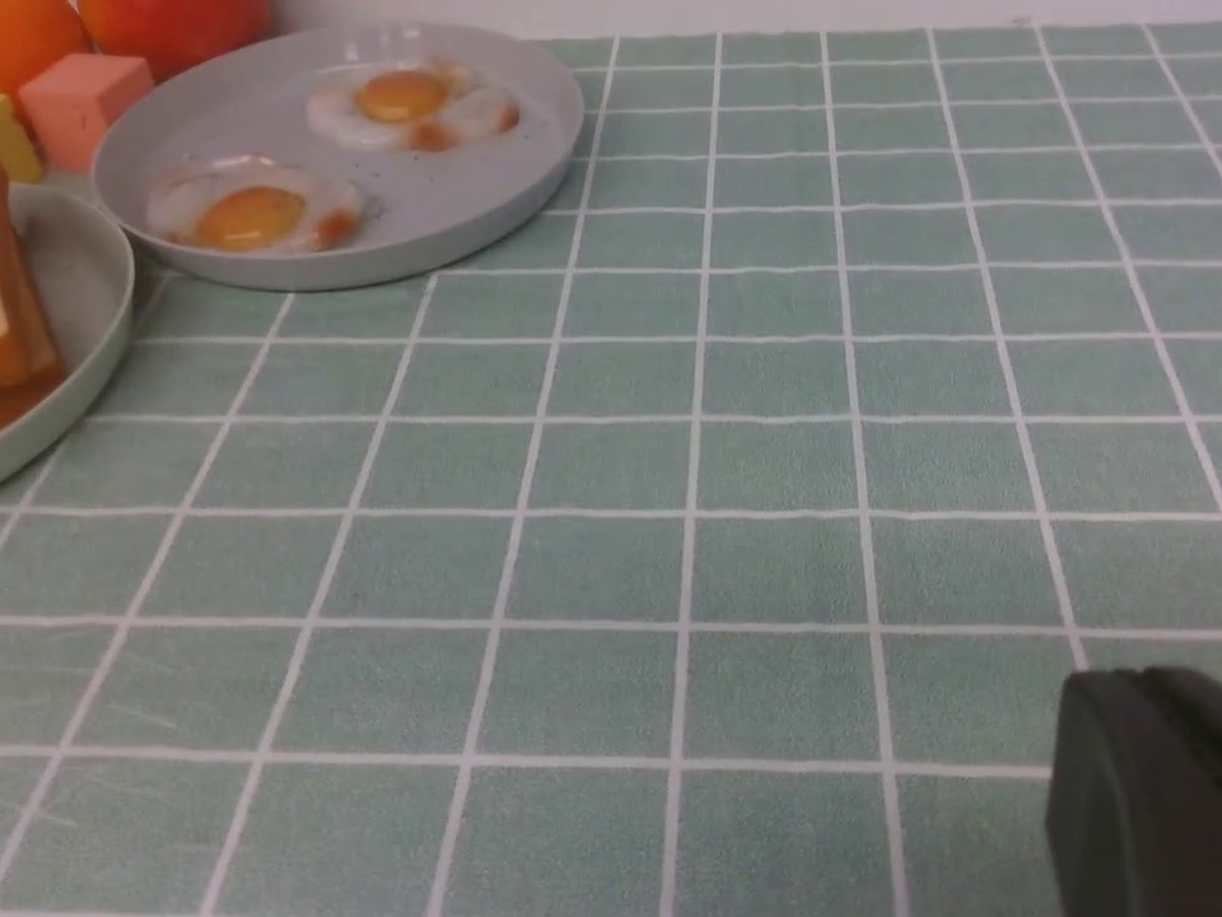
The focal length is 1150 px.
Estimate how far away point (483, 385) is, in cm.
37.4
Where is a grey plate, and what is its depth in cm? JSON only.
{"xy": [458, 195], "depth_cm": 45.3}
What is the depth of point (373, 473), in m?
0.347
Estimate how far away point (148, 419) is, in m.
0.370
